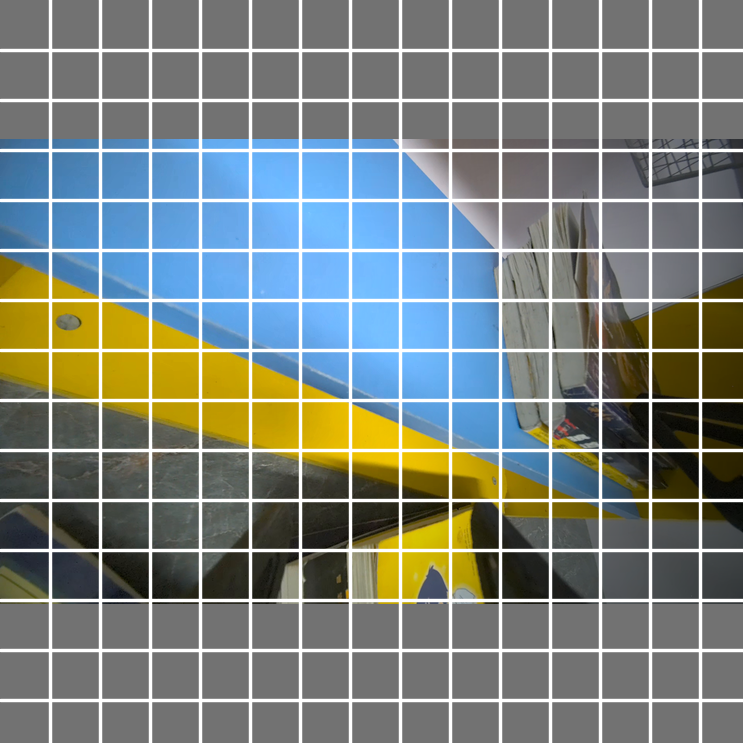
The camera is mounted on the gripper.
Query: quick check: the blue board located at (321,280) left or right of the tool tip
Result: Left.
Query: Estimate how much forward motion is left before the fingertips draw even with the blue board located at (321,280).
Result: About 5.4 centimetres.
